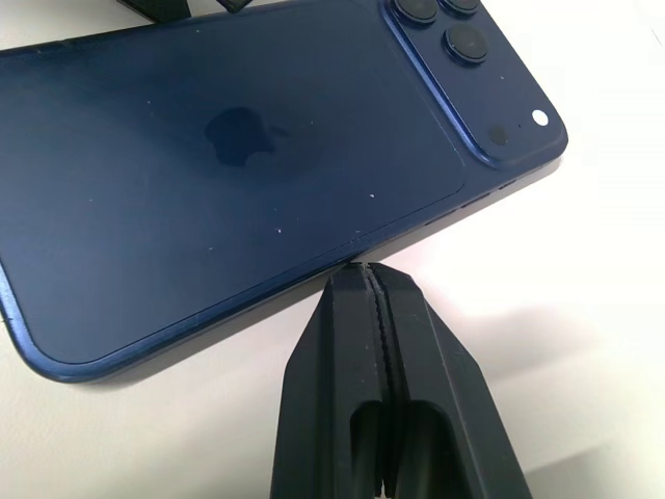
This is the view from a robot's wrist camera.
the point at (x=419, y=300) depth estimate (cm) = 7.6
depth at the point at (x=428, y=96) (cm) = 11.6
range to the point at (x=43, y=289) (cm) = 7.7
range to the point at (x=94, y=41) (cm) = 9.7
